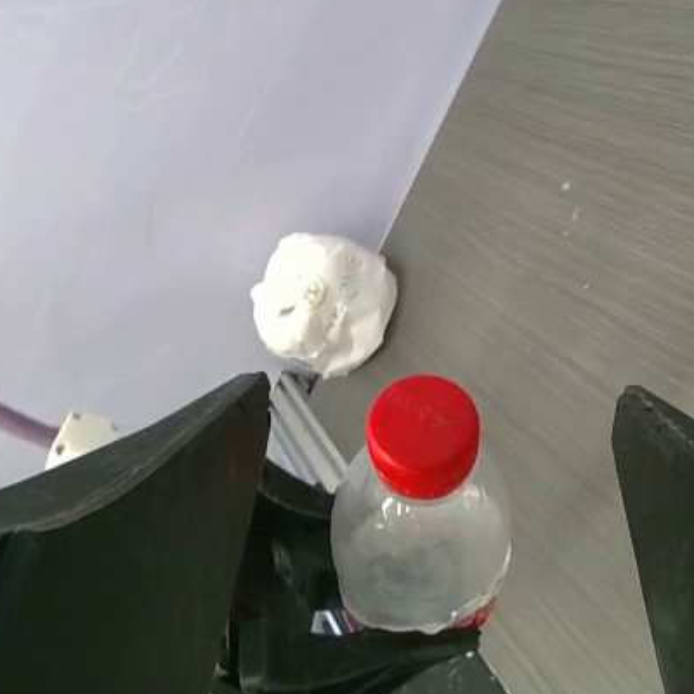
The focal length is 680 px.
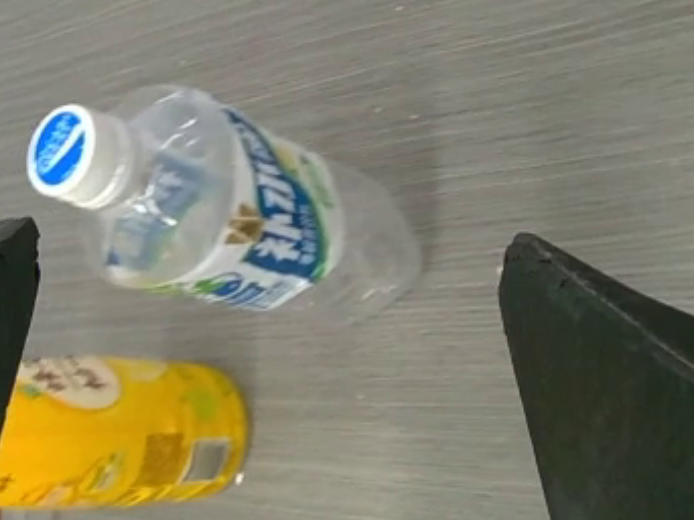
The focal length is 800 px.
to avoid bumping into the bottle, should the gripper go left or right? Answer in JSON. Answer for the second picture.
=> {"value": "right"}
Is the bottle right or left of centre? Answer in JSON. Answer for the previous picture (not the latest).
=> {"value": "right"}
